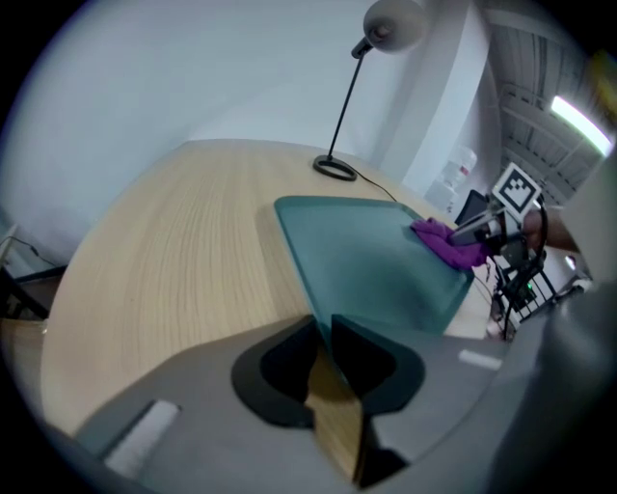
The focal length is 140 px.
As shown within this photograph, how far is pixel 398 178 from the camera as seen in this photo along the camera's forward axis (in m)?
0.790

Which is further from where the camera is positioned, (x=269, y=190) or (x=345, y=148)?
(x=345, y=148)

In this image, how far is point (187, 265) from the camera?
0.108 m

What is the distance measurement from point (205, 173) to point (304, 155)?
0.354 meters

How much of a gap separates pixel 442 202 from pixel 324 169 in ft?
4.830

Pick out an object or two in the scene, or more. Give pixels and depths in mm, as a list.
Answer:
- cloth (445, 242): 211 mm

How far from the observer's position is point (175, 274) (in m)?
0.099

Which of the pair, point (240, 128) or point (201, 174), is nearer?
point (201, 174)

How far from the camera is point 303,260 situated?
5.74 inches

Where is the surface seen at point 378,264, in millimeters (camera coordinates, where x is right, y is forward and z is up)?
(83, 166, -24)

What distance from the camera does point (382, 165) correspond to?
0.854 metres

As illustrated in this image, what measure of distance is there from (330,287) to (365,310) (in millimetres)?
43

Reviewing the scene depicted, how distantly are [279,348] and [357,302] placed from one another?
0.305 feet

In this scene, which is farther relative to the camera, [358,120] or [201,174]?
[358,120]

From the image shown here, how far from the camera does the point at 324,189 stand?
11.57 inches

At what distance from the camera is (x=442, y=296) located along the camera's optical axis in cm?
15.3

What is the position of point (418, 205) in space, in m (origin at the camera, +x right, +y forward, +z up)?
(0.367, 0.414, 0.133)

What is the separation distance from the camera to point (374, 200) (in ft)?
0.965
